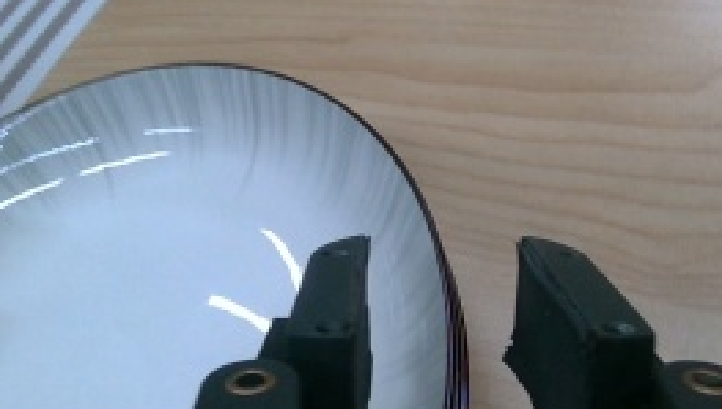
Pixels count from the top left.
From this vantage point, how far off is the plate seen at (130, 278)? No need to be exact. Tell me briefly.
The camera is 19 cm from the plate seen at (130, 278).
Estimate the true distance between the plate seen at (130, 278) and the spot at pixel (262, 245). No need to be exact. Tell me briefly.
About 5 cm apart.
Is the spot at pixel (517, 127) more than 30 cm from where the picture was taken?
no
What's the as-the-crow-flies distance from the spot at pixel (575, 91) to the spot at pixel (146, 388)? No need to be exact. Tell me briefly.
Around 16 cm, point to point.
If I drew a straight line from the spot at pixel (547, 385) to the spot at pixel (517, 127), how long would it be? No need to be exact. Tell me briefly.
It comes to 12 cm.
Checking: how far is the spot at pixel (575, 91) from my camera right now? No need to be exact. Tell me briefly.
Close to 19 cm.
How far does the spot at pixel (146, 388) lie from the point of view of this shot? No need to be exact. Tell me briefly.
Looks like 17 cm.
